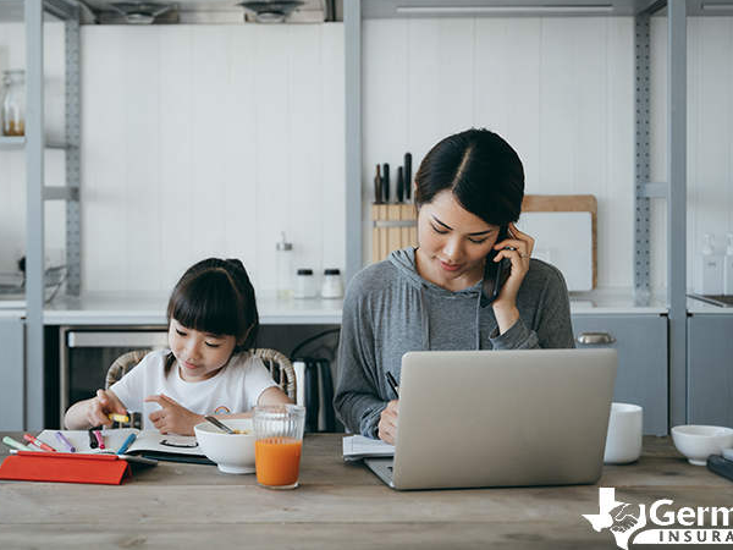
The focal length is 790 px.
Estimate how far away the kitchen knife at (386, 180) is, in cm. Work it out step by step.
Edges: (386, 162), (385, 203)
Physical span across the view ≈ 14.8 cm
Apparent span = √((386 - 385)² + (203 - 162)²) = 41 px
Depth = focal length · physical span / apparent span = 790 · 14.8 / 41 = 285.2 cm
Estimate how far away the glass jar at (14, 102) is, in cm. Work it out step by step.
Edges: (14, 69), (13, 135)
Physical span across the view ≈ 24.1 cm
Apparent span = √((14 - 13)² + (135 - 69)²) = 66 px
Depth = focal length · physical span / apparent span = 790 · 24.1 / 66 = 288.5 cm
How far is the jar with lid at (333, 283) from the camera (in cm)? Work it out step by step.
Edges: (332, 268), (332, 298)
Physical span across the view ≈ 11.0 cm
Apparent span = 298 - 268 = 30 px
Depth = focal length · physical span / apparent span = 790 · 11.0 / 30 = 289.7 cm
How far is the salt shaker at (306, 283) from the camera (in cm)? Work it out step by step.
Edges: (305, 268), (305, 298)
Physical span across the view ≈ 11.1 cm
Apparent span = 298 - 268 = 30 px
Depth = focal length · physical span / apparent span = 790 · 11.1 / 30 = 292.3 cm
